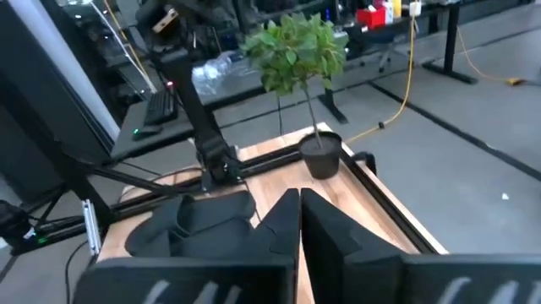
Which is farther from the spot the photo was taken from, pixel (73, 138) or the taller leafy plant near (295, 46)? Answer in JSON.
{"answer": "pixel (73, 138)"}
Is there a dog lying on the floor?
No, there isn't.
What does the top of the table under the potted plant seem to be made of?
Light-coloured wood.
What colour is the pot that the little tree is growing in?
The pot is black.
